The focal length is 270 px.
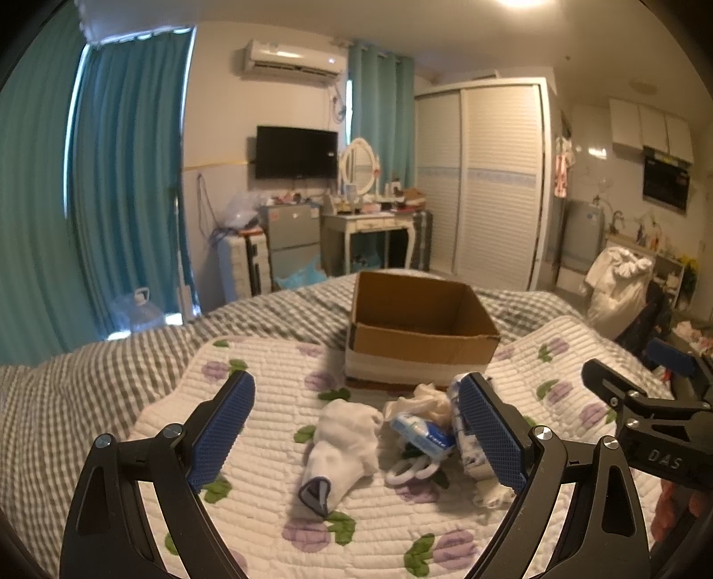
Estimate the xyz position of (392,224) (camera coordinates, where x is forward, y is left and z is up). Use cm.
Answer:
(226.2, -32.9, 64.0)

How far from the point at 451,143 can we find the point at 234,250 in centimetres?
219.3

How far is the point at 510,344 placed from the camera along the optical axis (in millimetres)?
484

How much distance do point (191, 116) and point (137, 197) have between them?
704 mm

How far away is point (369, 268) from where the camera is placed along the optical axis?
7.564 feet

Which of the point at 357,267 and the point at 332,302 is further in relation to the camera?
the point at 357,267

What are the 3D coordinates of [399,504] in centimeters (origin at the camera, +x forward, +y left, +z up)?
(22.0, -4.6, -20.8)

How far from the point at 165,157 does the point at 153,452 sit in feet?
7.147

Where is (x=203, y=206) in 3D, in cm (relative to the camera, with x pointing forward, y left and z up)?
(170.7, 109.6, 68.2)

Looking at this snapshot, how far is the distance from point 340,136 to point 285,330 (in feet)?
7.318

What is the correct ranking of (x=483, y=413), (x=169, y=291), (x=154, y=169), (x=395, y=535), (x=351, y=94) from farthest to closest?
(x=351, y=94) > (x=169, y=291) > (x=154, y=169) > (x=395, y=535) > (x=483, y=413)

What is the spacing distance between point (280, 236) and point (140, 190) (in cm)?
112.7

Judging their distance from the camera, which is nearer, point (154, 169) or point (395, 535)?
point (395, 535)

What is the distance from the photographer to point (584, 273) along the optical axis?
7.624 ft

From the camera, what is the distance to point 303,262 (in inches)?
77.02

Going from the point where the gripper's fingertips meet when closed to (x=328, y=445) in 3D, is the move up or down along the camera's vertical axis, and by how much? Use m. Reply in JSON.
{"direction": "down", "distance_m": 0.115}

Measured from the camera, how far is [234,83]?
146.5cm

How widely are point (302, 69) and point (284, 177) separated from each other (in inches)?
38.61

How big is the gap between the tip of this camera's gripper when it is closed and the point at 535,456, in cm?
9.1

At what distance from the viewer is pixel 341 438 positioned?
25.8 centimetres

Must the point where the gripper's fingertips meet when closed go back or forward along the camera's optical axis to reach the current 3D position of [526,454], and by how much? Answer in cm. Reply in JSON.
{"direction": "back", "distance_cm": 7.1}

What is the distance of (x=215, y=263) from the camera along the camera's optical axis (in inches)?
74.43

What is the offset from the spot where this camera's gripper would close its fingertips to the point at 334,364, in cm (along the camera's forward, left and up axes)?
(29.7, 3.1, -6.7)

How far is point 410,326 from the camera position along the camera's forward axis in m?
0.544

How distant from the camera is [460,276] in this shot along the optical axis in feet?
8.538

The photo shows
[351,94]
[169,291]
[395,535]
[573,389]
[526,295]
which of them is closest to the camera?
[395,535]
